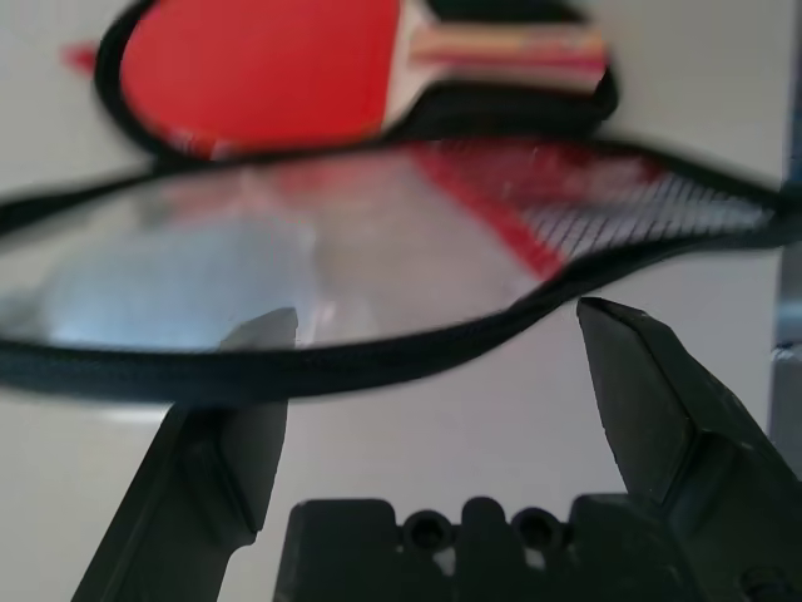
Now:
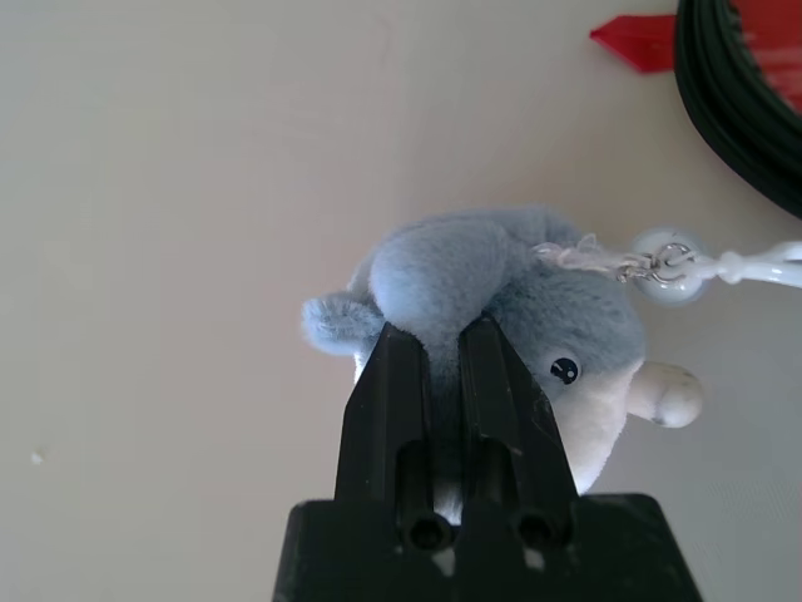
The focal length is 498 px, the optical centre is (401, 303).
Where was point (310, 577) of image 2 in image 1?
on the gripper
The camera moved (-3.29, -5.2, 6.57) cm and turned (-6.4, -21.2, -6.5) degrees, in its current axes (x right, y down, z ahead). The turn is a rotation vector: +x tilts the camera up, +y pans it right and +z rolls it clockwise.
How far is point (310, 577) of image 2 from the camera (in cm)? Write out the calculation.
Same point in image 1: it moves with the camera, so can't triangulate
Estimated depth ≈ 5.6 cm
